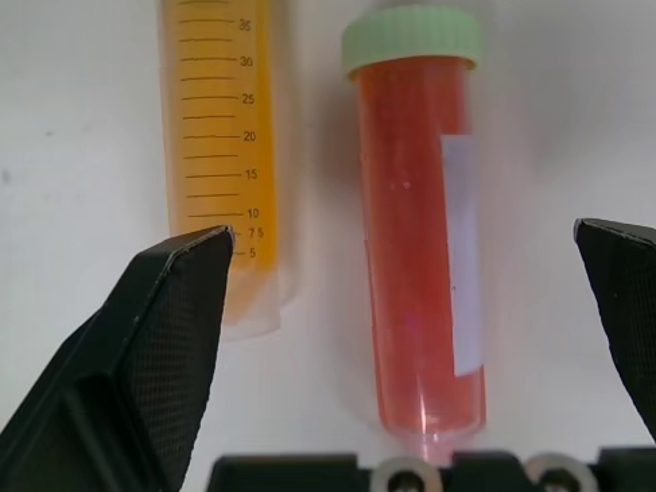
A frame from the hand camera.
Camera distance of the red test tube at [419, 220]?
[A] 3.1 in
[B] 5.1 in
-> B
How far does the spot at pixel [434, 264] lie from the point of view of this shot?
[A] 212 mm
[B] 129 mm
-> B
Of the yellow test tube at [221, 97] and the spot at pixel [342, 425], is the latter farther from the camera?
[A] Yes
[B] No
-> A
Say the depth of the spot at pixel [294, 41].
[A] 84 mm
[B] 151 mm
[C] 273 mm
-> B
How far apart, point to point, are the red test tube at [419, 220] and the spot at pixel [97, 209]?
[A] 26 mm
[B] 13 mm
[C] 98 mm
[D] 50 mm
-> C
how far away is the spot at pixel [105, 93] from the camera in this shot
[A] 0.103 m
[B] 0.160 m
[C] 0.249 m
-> B
